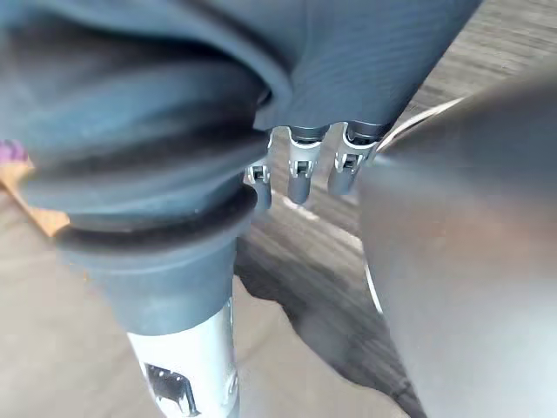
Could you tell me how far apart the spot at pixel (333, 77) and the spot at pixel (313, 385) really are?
roughly 43.6 cm

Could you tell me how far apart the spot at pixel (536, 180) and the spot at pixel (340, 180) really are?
roughly 13.1 cm

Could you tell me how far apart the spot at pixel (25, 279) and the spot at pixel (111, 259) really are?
roughly 51.1 cm

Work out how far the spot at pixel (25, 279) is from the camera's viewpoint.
roughly 41.0 cm

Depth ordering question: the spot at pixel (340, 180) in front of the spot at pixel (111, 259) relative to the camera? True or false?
false

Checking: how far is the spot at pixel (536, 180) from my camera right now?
roughly 4.4 cm

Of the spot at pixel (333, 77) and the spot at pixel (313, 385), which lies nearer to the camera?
the spot at pixel (333, 77)

